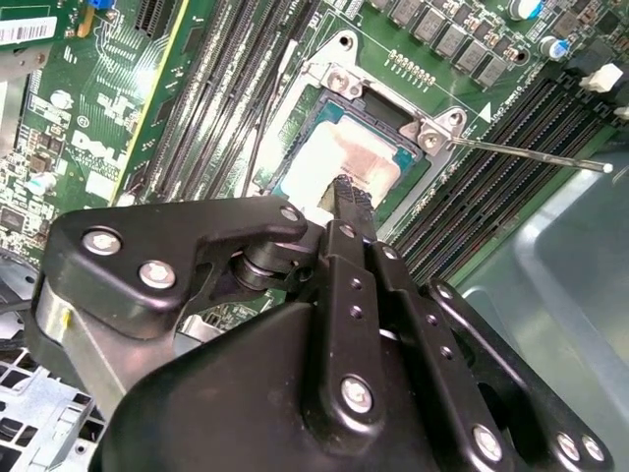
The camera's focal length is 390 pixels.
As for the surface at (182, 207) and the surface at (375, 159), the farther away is the surface at (375, 159).
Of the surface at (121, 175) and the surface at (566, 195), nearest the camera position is the surface at (121, 175).
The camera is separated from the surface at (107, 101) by 168 millimetres.
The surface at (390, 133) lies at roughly 166 millimetres from the camera.
